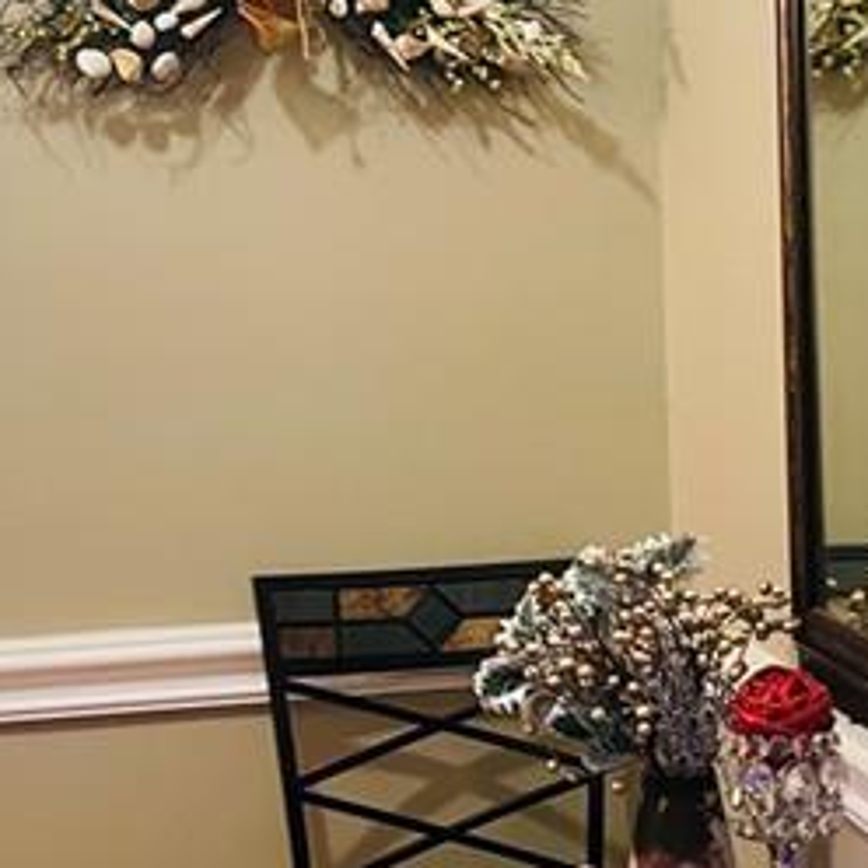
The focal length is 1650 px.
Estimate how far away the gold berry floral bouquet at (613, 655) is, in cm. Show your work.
Edges: (496, 630), (715, 758)
Real span ≈ 21.9 cm
Span in the image = √((715 − 496)² + (758 − 630)²) = 254 px
Distance from the camera = focal length × real span / span in the image = 1650 × 21.9 / 254 = 142.3 cm
